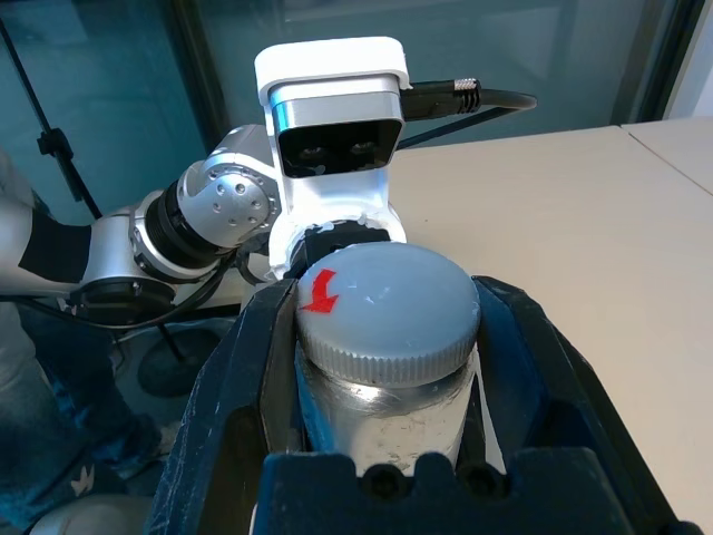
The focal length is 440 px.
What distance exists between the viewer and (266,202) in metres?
0.29

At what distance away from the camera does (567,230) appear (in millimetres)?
530

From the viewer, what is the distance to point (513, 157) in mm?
697

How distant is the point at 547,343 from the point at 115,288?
315 millimetres

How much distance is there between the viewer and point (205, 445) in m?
0.07

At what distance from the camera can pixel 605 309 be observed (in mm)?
424

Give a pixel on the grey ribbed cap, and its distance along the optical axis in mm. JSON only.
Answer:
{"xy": [390, 302], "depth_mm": 118}

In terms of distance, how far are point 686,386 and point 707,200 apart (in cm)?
32.6

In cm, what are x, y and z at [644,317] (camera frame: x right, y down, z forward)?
(28.1, 4.7, 41.2)

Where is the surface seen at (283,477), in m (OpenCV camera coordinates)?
(-0.009, 0.029, 0.060)

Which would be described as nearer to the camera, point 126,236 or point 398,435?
point 398,435

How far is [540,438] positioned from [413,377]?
0.03 metres

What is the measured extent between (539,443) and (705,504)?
0.31 meters

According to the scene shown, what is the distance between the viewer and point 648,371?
0.36 meters

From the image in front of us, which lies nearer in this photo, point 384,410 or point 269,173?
point 384,410

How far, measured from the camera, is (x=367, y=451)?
132mm

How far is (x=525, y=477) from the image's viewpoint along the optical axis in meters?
0.06

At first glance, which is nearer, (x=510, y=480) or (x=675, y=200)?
(x=510, y=480)
